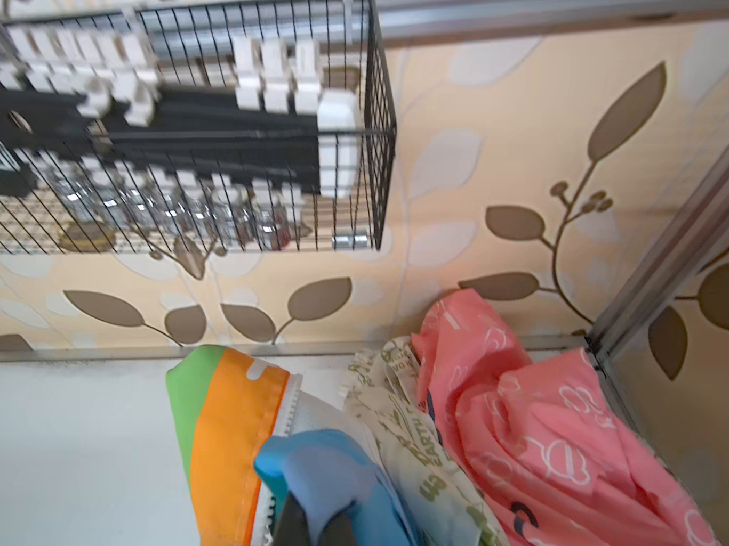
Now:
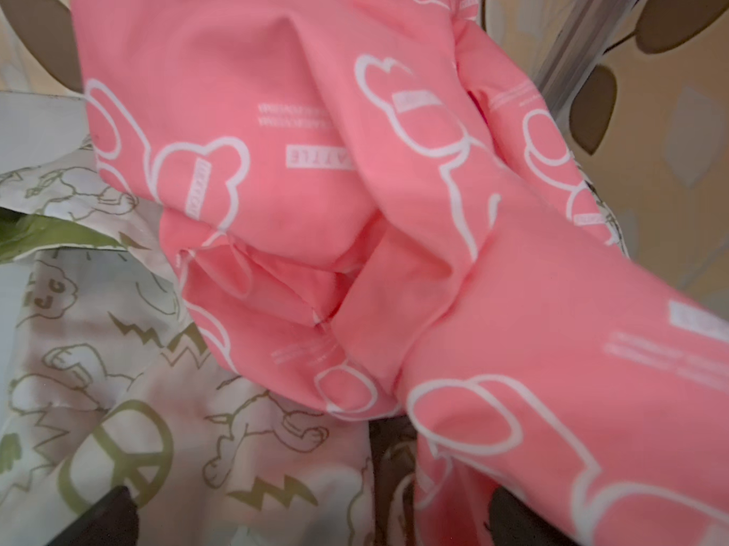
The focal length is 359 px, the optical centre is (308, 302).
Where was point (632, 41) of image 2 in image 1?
[696, 303]
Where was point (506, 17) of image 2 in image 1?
[577, 277]
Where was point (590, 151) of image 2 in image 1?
[671, 377]
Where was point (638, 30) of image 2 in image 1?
[700, 297]
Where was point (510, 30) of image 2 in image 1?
[582, 283]
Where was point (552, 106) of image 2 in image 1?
[631, 326]
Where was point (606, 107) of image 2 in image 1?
[680, 347]
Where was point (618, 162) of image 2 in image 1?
[695, 399]
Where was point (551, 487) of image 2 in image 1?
out of view
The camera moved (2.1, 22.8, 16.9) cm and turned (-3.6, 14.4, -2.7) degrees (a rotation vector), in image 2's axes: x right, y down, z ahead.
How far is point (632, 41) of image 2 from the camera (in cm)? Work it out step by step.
Match in image 1: (696, 303)
Lens distortion: small, but non-square pixels can throw off triangulation
Depth ≈ 34.6 cm
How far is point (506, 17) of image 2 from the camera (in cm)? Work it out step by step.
Match in image 1: (577, 277)
Lens distortion: small, but non-square pixels can throw off triangulation
Depth ≈ 37.1 cm
